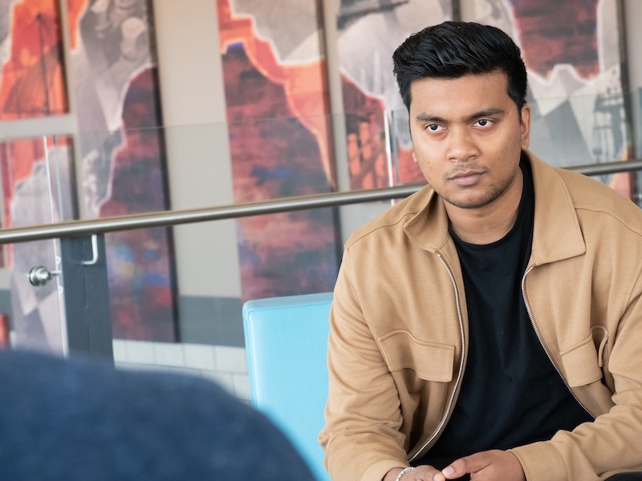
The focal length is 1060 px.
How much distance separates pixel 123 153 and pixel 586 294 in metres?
2.24

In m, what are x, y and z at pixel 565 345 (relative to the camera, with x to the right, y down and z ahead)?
(0.38, 0.16, 1.66)

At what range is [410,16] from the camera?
597 centimetres

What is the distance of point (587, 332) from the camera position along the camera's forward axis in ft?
5.43

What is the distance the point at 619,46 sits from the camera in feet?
17.0

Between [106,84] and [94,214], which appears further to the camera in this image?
[106,84]

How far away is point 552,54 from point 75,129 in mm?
3704

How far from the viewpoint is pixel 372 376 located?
1747 mm

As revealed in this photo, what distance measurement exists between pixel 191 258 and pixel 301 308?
5.89 feet

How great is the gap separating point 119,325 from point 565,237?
1643 millimetres

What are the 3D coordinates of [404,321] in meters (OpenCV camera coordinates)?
(0.14, 0.14, 1.77)

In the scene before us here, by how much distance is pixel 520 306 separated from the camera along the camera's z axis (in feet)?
5.62

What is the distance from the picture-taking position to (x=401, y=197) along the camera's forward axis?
338 centimetres

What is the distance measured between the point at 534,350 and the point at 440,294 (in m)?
0.17

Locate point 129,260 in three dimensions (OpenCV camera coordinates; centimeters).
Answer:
(-60, 6, 332)

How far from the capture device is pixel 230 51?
6.84 meters

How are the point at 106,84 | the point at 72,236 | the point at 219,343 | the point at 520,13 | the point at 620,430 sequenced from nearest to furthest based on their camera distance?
1. the point at 620,430
2. the point at 72,236
3. the point at 219,343
4. the point at 520,13
5. the point at 106,84

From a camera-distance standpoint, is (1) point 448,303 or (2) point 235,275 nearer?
(1) point 448,303

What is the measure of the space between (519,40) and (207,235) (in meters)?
2.57

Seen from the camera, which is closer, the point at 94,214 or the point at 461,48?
the point at 461,48

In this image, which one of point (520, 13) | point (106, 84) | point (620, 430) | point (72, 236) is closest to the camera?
point (620, 430)

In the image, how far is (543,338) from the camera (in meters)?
1.69

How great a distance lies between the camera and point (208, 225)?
363 centimetres
